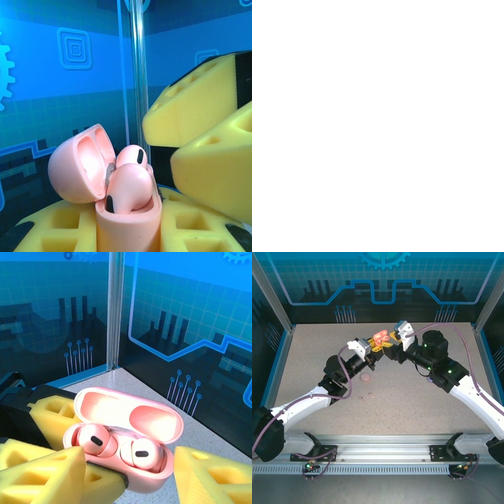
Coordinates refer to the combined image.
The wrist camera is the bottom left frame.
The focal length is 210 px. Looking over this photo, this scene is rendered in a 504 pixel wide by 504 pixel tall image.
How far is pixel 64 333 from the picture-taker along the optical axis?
74.7cm

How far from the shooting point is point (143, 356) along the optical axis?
0.80 m

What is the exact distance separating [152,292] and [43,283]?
342 mm

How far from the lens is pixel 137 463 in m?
0.10

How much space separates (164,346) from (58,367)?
1.349 feet

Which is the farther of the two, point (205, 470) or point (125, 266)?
point (125, 266)

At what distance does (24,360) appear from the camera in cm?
69.5

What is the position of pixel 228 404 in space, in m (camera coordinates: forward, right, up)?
(0.578, 0.291, -0.075)

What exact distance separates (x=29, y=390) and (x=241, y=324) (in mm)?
516

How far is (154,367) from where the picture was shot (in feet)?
2.53

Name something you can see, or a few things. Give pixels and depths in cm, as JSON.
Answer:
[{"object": "pink charging case", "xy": [130, 420], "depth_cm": 11.0}, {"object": "aluminium post", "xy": [115, 309], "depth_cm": 81.2}]

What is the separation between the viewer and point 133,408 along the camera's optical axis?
0.11 metres

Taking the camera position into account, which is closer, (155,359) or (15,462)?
(15,462)

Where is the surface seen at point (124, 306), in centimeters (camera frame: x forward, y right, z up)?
(79.9, -0.5, 27.6)

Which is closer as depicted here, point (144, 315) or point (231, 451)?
point (231, 451)

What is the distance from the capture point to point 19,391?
0.13 metres

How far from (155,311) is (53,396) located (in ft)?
2.04

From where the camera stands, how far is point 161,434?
109mm
